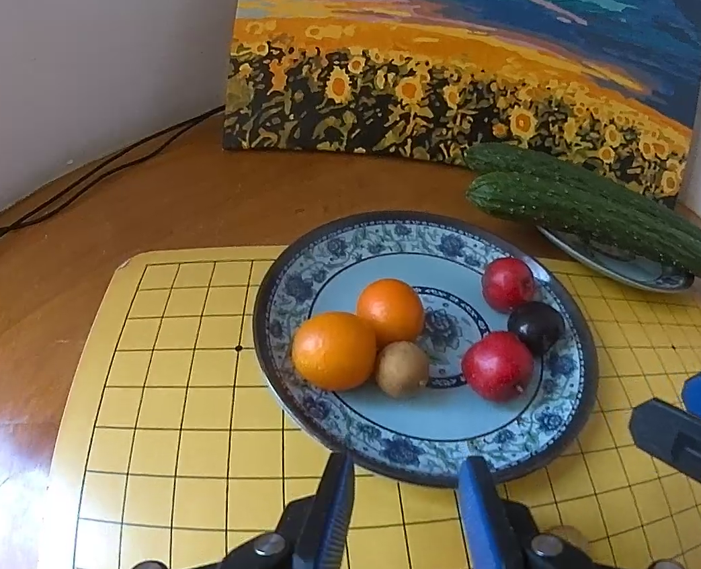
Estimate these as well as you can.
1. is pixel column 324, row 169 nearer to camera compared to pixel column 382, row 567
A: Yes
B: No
B: No
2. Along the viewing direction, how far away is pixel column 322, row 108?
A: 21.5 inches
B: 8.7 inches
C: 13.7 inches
C: 13.7 inches
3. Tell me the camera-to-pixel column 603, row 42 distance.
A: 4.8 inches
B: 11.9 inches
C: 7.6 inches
B: 11.9 inches
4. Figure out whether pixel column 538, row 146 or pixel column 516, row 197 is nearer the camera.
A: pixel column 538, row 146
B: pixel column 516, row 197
B: pixel column 516, row 197
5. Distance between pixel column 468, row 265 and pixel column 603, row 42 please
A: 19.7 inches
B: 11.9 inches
B: 11.9 inches
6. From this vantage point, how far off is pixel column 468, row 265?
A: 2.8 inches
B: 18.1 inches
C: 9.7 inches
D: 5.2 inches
C: 9.7 inches
